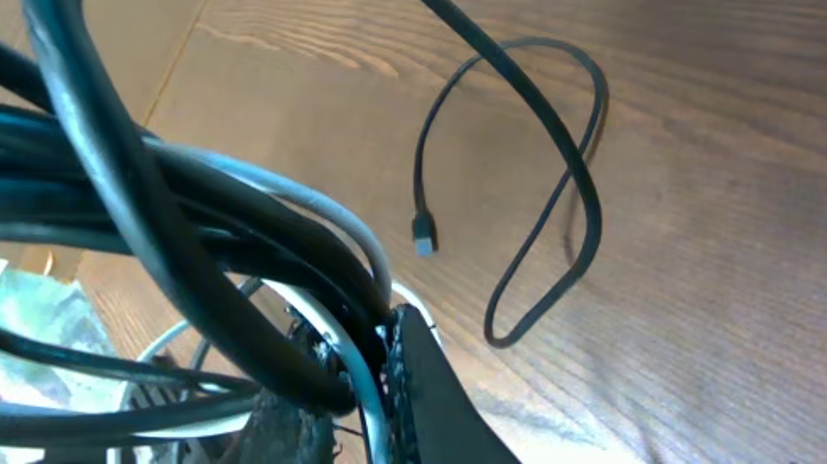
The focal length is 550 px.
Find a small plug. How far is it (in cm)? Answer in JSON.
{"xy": [424, 230], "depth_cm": 43.5}
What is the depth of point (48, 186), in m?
0.075
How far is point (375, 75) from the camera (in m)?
0.549
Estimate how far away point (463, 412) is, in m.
0.062
